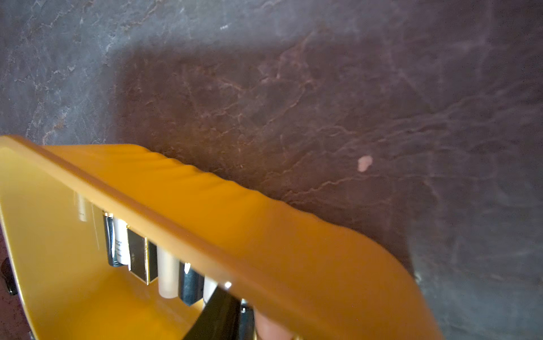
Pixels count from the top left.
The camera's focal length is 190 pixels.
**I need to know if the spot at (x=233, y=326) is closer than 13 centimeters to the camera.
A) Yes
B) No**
A) Yes

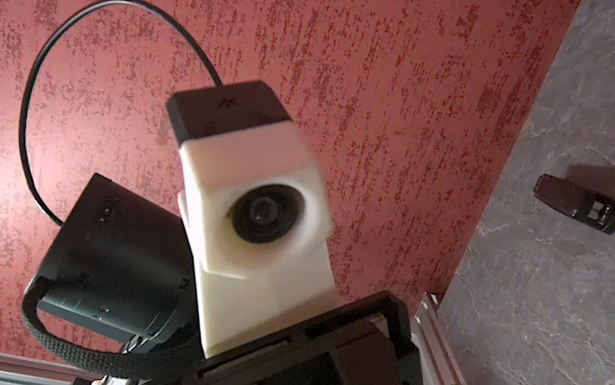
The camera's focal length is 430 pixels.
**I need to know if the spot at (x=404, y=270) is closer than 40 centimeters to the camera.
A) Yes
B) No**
B) No

